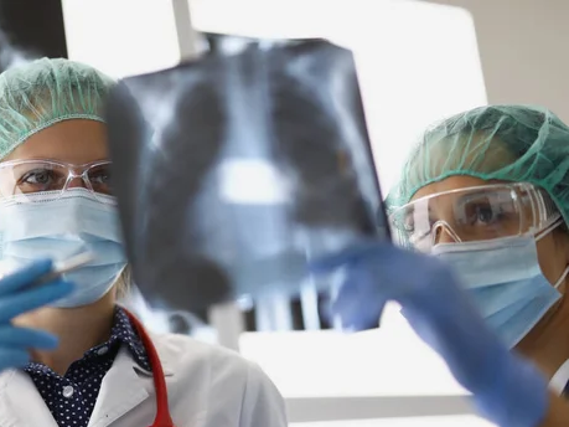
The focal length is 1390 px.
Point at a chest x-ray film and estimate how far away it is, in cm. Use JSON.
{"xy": [242, 171], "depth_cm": 130.5}
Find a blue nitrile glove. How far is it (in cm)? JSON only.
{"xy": [438, 328], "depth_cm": 126.1}
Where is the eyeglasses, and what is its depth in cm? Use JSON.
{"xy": [472, 215], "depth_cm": 145.9}
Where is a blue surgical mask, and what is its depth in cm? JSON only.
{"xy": [63, 240], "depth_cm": 138.9}
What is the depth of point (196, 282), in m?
1.284
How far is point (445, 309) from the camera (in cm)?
124.8
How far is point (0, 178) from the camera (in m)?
1.457
